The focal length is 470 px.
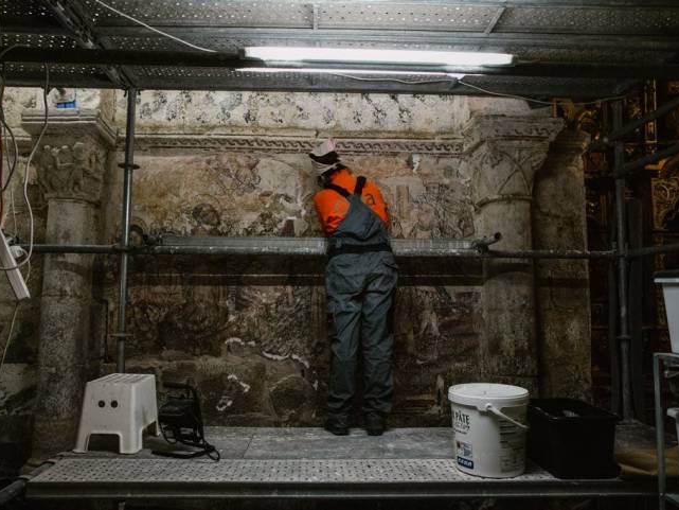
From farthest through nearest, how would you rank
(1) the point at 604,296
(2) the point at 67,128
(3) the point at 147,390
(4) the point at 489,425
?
(1) the point at 604,296, (2) the point at 67,128, (3) the point at 147,390, (4) the point at 489,425

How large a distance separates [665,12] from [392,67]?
171 centimetres

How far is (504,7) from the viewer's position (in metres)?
2.77

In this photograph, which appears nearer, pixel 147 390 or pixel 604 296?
pixel 147 390

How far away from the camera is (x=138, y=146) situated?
456 cm

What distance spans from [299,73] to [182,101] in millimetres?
1641

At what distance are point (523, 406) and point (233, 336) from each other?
267 cm

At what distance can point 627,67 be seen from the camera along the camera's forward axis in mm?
2634

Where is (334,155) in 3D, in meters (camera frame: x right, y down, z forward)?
(-0.04, -0.84, 3.99)

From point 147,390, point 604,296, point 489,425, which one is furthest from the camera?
point 604,296

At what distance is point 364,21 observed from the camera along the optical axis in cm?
296

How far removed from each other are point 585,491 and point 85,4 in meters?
4.01

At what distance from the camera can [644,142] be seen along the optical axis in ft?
26.0

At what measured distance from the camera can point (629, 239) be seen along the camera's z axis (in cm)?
467

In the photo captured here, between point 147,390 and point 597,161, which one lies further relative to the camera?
point 597,161

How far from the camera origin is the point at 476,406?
2.66 meters

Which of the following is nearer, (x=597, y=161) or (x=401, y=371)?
(x=401, y=371)

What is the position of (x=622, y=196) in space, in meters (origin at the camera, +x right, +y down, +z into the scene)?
(2.27, -0.47, 3.82)

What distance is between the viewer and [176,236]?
4.02 meters

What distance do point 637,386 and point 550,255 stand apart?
160 centimetres

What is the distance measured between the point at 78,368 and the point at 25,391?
26.2 inches

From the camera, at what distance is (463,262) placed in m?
4.55

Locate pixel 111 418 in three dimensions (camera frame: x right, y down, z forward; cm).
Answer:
(-143, 103, 298)
